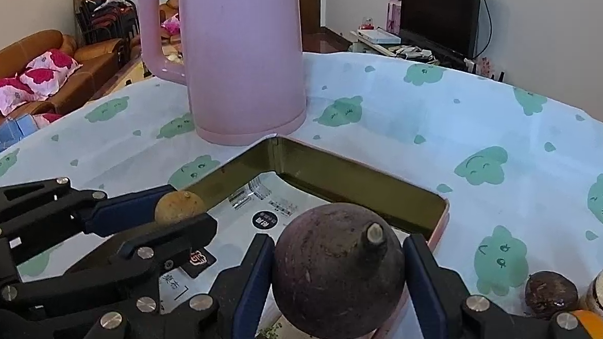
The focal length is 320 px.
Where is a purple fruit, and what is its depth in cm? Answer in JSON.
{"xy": [339, 259], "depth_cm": 9.3}
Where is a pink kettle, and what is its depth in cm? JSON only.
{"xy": [243, 70], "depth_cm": 29.0}
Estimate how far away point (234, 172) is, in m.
0.228
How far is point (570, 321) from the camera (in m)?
0.057
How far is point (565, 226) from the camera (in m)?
0.225
